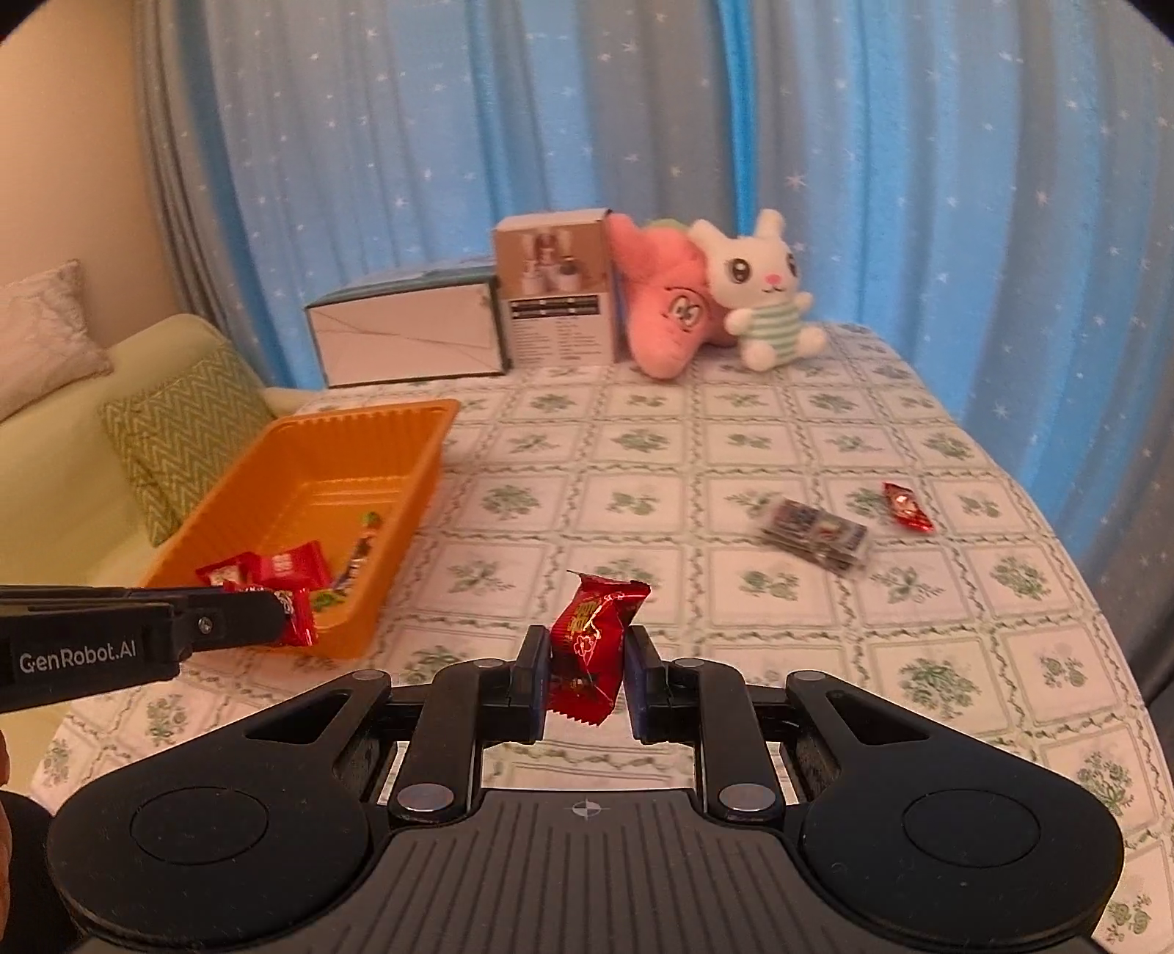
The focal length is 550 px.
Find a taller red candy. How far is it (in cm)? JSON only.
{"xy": [588, 630], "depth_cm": 13.7}
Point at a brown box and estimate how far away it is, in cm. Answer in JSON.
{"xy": [556, 276], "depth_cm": 60.8}
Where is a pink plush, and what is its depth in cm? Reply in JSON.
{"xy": [674, 312], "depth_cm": 61.0}
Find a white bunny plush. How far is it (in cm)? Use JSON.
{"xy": [752, 269], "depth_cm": 55.1}
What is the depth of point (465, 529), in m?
0.433
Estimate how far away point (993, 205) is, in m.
0.562
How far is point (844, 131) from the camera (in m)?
0.566
